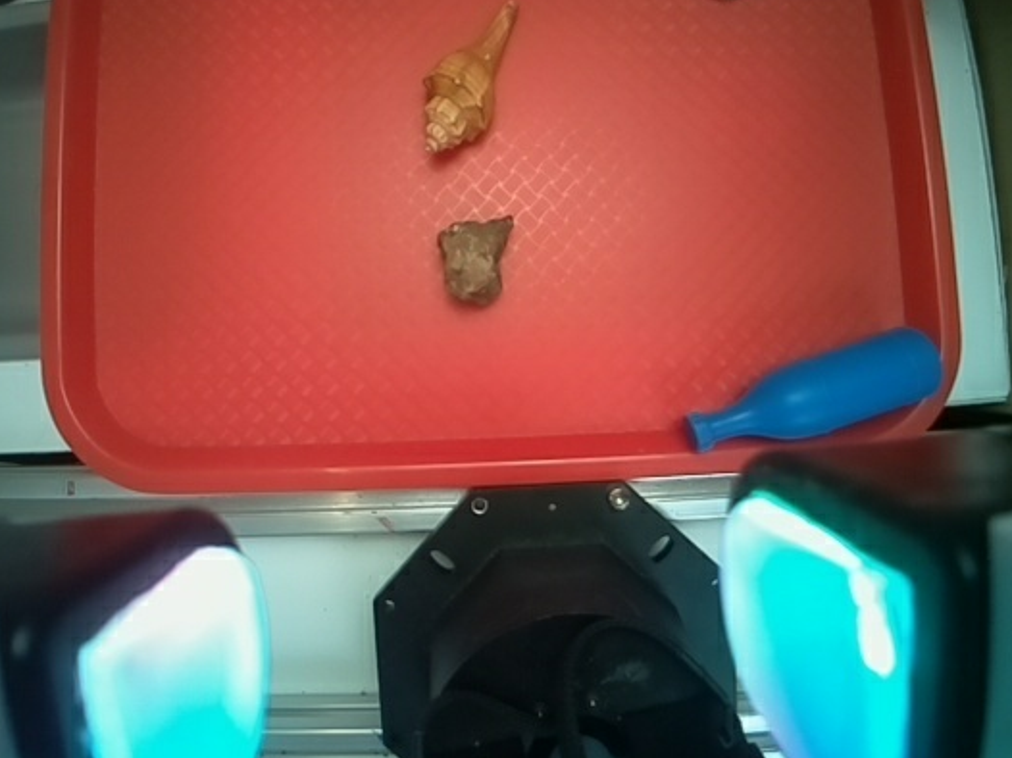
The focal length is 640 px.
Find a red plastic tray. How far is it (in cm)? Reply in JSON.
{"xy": [264, 429], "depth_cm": 27.9}
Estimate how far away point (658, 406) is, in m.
0.28
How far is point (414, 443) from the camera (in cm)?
27.8
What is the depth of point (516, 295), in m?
0.28
